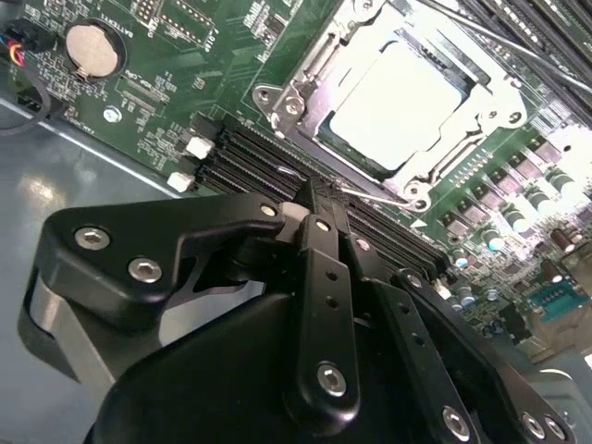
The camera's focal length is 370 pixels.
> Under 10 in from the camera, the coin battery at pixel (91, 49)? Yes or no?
Yes.
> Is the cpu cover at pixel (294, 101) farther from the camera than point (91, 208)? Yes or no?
Yes.
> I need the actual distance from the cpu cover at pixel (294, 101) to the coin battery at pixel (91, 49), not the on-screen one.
About 8.3 cm.
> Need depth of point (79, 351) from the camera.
Maybe 6.7 cm.
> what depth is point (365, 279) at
Roughly 10.3 cm from the viewpoint.
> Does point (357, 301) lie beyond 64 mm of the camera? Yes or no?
Yes.
